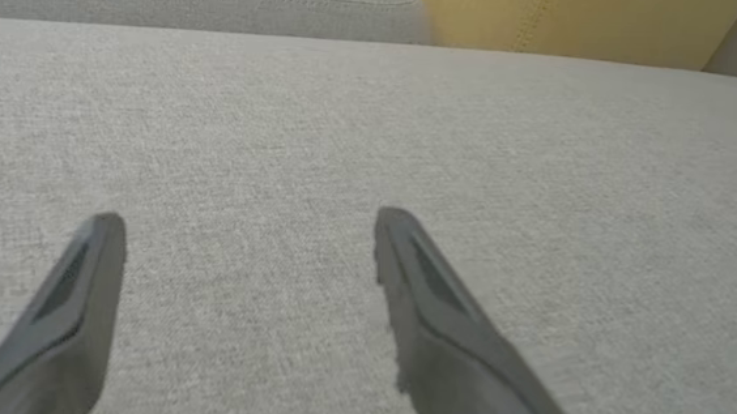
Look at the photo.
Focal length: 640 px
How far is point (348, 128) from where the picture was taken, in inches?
From the viewpoint of this photo, point (348, 128) is 10.0 inches away.
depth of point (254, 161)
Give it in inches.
Point (254, 161) sits 8.4 inches from the camera.
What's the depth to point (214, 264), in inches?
Looking through the camera, point (214, 264) is about 6.7 inches away.
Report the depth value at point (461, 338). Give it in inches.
In this image, the depth of point (461, 338) is roughly 3.2 inches.
